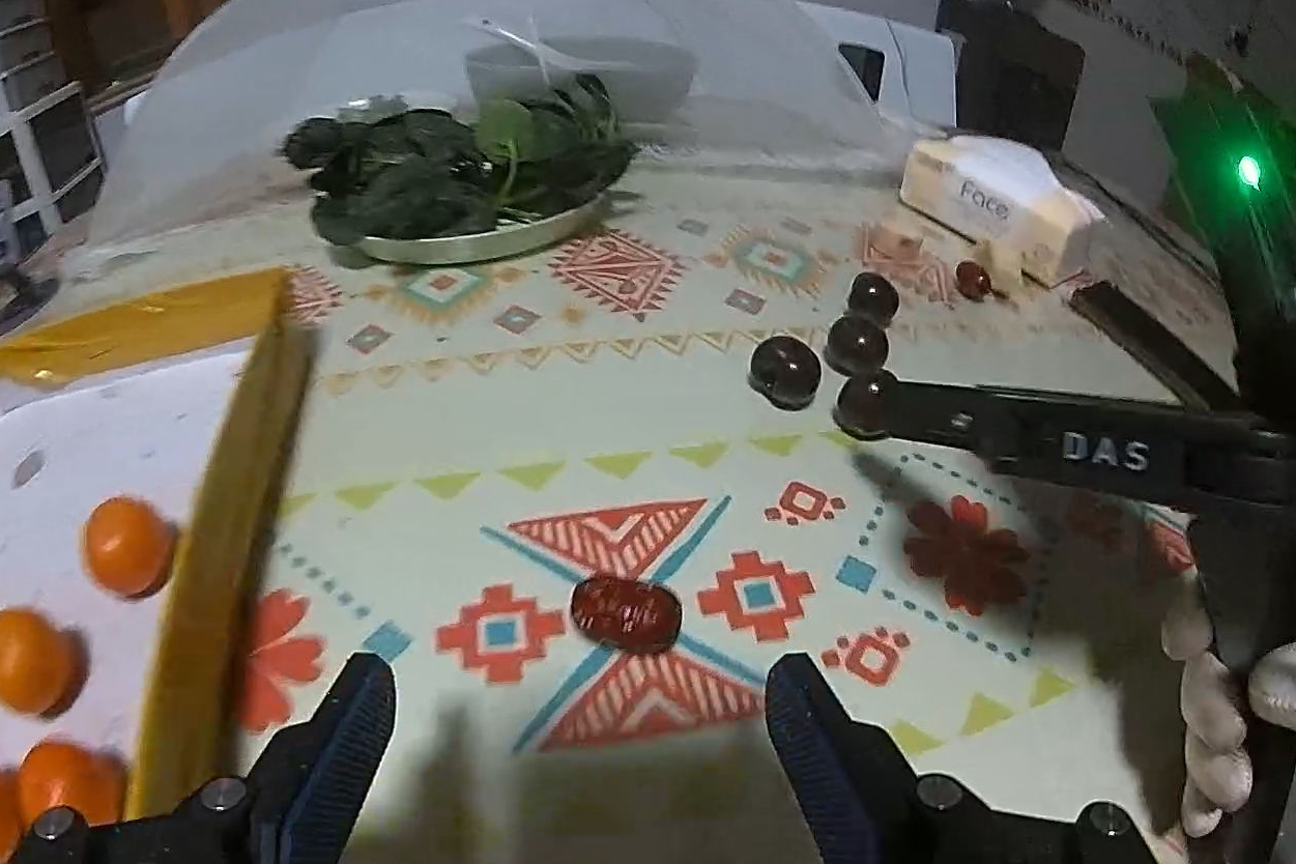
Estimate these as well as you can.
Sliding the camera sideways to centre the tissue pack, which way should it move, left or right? right
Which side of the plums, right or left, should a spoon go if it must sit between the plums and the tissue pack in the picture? right
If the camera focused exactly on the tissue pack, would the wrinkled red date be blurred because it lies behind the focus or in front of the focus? in front of the focus
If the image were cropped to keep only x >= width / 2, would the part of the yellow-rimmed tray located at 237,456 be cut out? yes
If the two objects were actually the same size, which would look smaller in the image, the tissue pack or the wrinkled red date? the tissue pack
